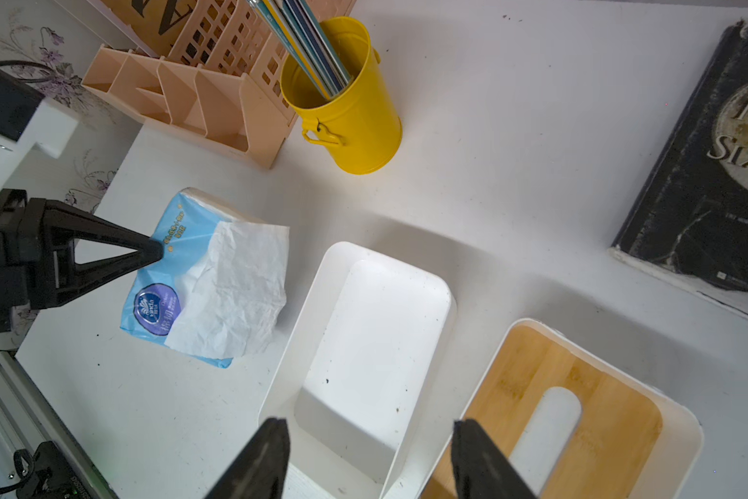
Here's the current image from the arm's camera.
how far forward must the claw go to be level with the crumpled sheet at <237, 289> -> 17.1cm
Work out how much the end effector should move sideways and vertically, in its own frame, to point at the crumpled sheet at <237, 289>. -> Left by 10.9cm / down by 6.3cm
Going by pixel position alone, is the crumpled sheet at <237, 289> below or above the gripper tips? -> Above
